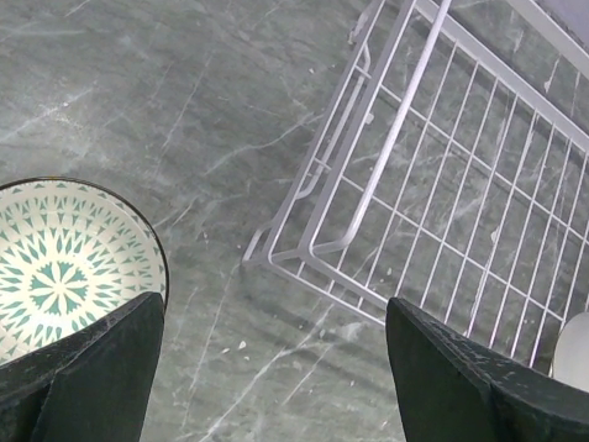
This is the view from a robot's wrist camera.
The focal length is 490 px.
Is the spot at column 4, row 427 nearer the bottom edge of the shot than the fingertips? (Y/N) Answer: Y.
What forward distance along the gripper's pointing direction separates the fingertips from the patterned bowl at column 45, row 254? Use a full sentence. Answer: Along the tool axis, the patterned bowl sits beyond the tool tip by 3.9 inches.
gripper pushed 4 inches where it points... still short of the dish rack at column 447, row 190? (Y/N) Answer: Y.
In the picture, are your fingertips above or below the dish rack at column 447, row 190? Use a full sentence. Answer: In the picture, the fingertips are below the dish rack at column 447, row 190.
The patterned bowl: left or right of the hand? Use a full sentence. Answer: To reach the patterned bowl, the hand has to go left.
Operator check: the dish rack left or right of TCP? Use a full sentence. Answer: The lateral correction needed for the dish rack is to the right.
